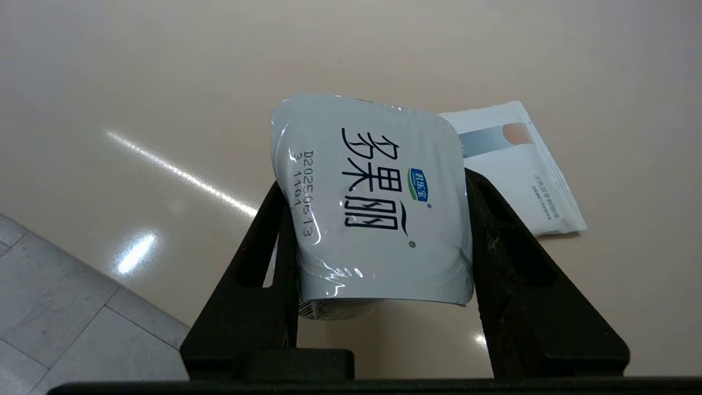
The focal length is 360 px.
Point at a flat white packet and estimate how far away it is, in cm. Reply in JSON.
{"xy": [521, 170], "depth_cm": 22.2}
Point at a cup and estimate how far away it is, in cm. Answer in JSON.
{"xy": [372, 203], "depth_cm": 9.8}
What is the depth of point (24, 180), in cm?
19.0
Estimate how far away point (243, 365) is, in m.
0.07
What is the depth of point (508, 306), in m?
0.08
